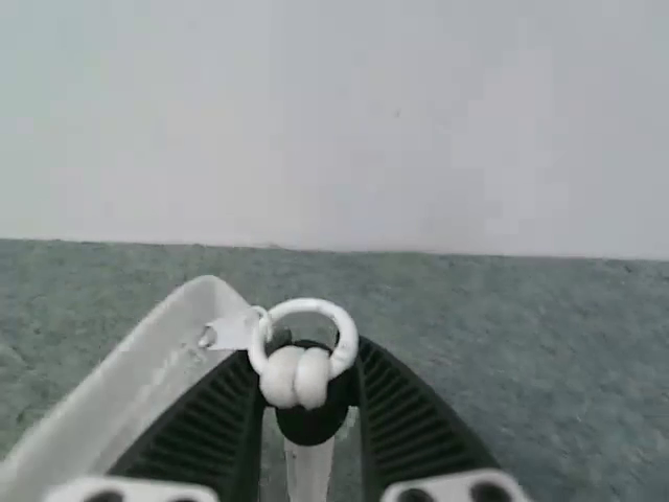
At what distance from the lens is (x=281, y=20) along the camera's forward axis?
11.84 inches

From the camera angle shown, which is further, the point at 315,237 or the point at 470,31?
the point at 315,237

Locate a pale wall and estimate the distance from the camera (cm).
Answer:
[335,104], 33.7 cm

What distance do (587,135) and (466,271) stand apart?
0.483ft

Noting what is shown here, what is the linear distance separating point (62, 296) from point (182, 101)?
7.30 inches

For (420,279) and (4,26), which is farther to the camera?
(420,279)

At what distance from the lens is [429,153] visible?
366 millimetres

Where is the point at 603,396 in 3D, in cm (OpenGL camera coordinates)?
(18.4, -10.3, -33.6)

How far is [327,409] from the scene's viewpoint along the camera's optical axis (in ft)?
0.376

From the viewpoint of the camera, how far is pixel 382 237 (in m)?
0.427

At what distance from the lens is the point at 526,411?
0.321m

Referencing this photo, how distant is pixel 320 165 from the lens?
0.370 metres

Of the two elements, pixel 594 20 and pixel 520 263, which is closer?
pixel 594 20

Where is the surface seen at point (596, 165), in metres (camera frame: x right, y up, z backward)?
(0.201, 0.068, -0.378)

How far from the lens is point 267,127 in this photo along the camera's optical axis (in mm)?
347

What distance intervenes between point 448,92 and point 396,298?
16.9 centimetres

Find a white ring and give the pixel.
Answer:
(303, 339)

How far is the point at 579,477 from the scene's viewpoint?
28.9 centimetres

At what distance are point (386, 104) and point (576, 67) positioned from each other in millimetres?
132
